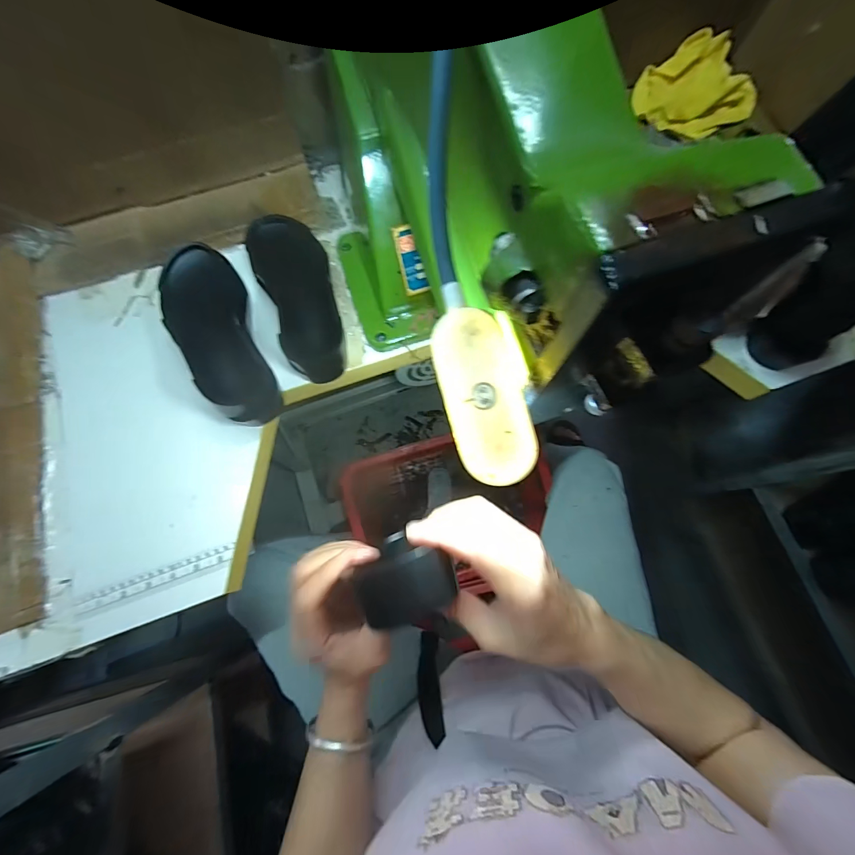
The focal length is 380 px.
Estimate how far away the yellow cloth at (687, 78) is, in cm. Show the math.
Opposite edges: (644, 123), (748, 74)
Real span: about 18.1 cm
Span in the image = sqrt((748 - 644)^2 + (123 - 74)^2) = 115 px
Depth = focal length * real span / span in the image = 380 * 18.1 / 115 = 59.8 cm
